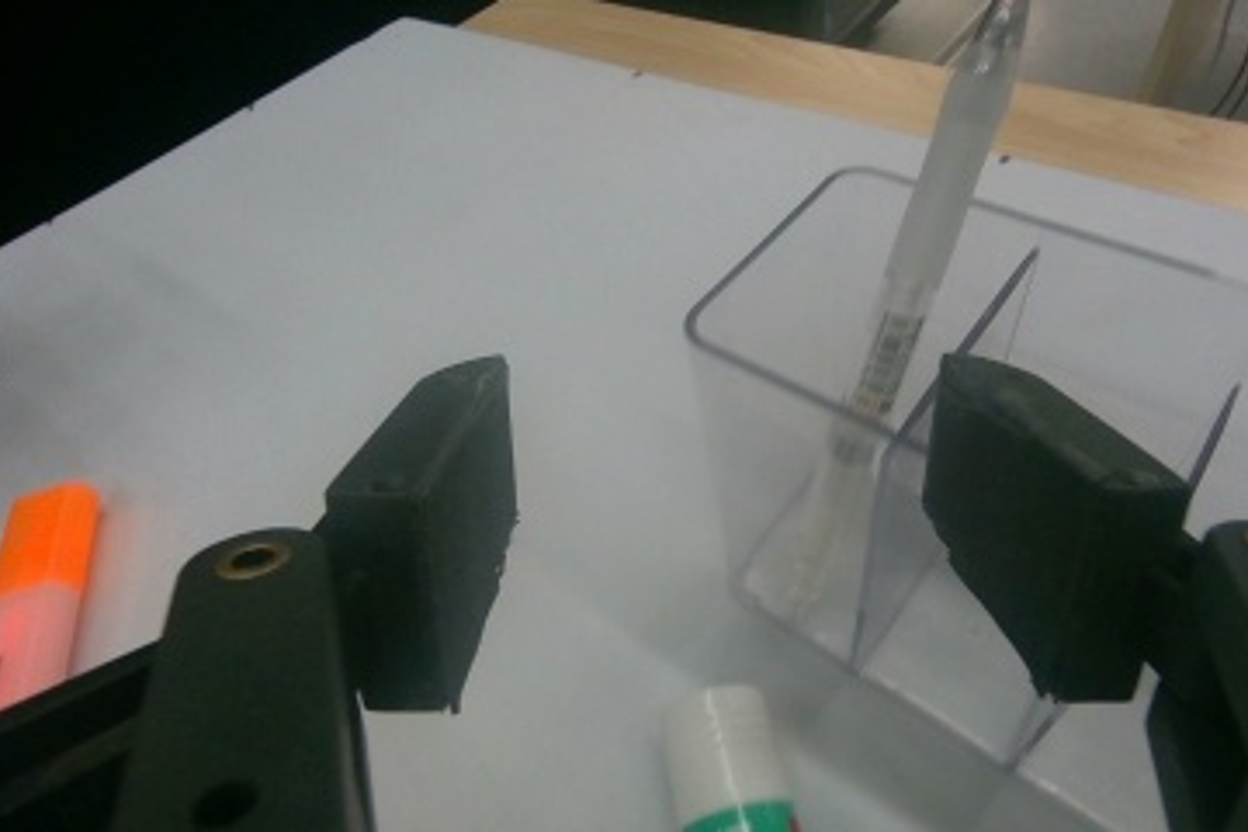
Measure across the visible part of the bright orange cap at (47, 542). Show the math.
True span ≈ 2.7 cm
Edge pixels: (4, 534), (93, 551)
Span in the image = √((93 − 4)² + (551 − 534)²) = 91 px
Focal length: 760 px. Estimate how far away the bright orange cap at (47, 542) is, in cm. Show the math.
Distance from the camera = focal length × true span ÷ span in the image = 760 × 2.7 ÷ 91 = 22.5 cm
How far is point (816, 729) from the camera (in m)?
0.187
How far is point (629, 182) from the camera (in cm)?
34.9
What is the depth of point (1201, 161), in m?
0.341
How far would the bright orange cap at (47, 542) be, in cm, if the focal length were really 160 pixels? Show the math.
Distance from the camera = focal length × true span ÷ span in the image = 160 × 2.7 ÷ 91 = 4.7 cm
